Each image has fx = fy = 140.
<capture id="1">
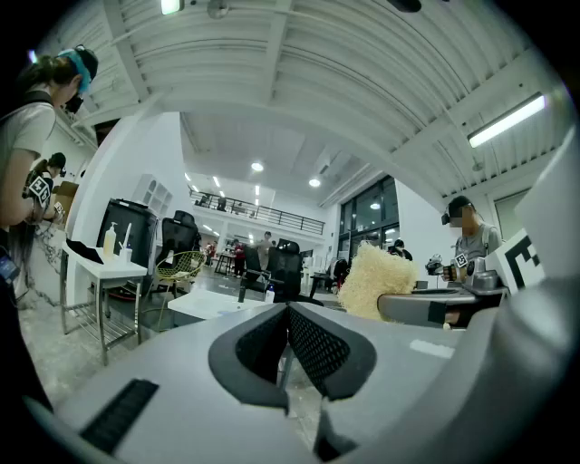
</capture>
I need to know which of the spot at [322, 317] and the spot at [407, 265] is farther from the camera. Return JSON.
{"answer": "spot at [407, 265]"}
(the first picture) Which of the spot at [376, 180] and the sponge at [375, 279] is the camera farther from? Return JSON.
{"answer": "spot at [376, 180]"}
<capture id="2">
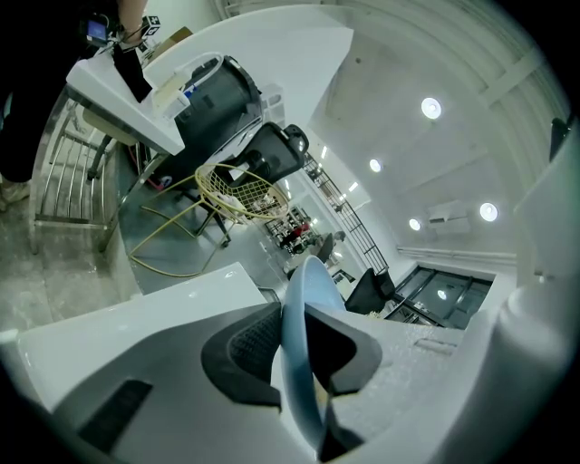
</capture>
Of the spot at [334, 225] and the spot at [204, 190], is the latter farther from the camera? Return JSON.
{"answer": false}
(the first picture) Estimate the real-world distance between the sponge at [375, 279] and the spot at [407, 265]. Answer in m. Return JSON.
{"answer_m": 0.04}
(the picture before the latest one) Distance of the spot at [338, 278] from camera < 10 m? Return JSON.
{"answer": true}
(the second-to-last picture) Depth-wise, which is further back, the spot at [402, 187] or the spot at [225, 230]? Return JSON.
{"answer": "spot at [225, 230]"}
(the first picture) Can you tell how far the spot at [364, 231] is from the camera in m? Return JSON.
{"answer_m": 4.81}
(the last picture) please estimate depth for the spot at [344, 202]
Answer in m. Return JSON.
{"answer_m": 5.87}
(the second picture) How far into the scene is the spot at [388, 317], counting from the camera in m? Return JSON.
{"answer_m": 3.59}
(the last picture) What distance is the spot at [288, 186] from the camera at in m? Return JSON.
{"answer_m": 6.02}
